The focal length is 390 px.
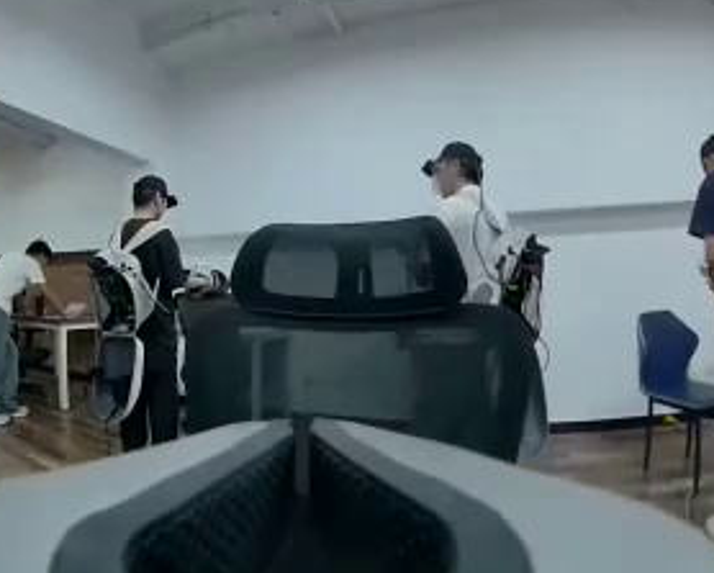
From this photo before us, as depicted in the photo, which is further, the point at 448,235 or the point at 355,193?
the point at 355,193

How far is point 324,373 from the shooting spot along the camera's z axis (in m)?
0.57

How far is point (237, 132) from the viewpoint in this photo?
2.86m

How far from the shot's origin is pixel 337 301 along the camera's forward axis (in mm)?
605

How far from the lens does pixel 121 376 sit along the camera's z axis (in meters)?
1.60

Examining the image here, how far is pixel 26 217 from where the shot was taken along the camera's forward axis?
3.53 m

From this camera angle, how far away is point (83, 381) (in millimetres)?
3315

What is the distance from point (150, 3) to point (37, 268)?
2.35 metres

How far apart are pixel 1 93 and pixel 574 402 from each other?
408.6cm

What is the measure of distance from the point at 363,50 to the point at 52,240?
370.4 cm

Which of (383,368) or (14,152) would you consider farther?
(14,152)

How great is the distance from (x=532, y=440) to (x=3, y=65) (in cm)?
331.3

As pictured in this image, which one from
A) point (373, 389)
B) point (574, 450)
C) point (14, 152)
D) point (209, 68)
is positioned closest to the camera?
point (373, 389)

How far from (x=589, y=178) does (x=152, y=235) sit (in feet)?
8.49

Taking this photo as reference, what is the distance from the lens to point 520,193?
2412 millimetres

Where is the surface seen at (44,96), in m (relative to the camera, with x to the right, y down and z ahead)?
(-2.014, -1.200, 1.840)

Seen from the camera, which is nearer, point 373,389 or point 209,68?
point 373,389

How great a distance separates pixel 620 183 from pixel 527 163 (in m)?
0.62

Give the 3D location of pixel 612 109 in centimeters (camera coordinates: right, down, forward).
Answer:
(172.8, -110.7, 221.6)

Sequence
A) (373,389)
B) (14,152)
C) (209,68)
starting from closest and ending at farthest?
(373,389) < (209,68) < (14,152)

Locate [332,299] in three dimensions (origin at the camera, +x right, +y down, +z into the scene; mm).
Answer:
(-38, 21, 608)

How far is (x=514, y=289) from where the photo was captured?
1.51 m

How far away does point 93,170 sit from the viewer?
326.3 centimetres
